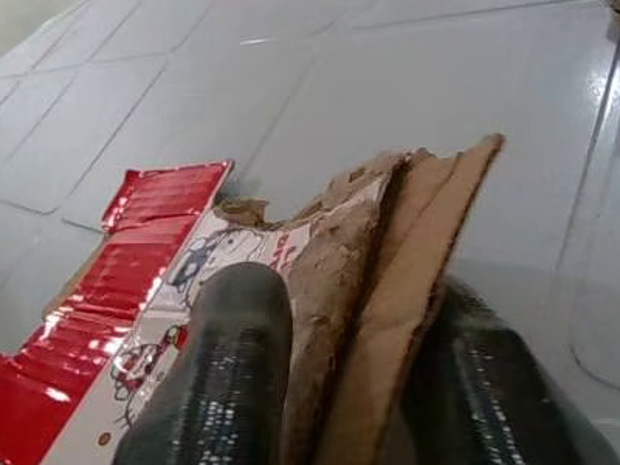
1. In the actual world, the spot at pixel (59, 109) is how far from the spot at pixel (20, 227)? I need it in inches. Number only.
4.3
2. How far does the spot at pixel (251, 58) lie from the point of view of this shot? I need it in inches. Number only.
10.0
3. Farther one, the spot at pixel (564, 36) or the spot at pixel (20, 227)?
spot at pixel (20, 227)
4. Verify: the spot at pixel (578, 253) has smaller depth from the camera than the spot at pixel (583, 439). (Y/N)
N
5. Is it more than 6 inches from the camera to the spot at pixel (59, 109)? (Y/N)
Y
6. Please compute the straight-line distance between the spot at pixel (583, 439) and the spot at pixel (564, 36). I need it in inches. Number only.
4.4
7. How far is the spot at pixel (251, 58) to the spot at pixel (578, 253)? I need it in inches. Number only.
6.9
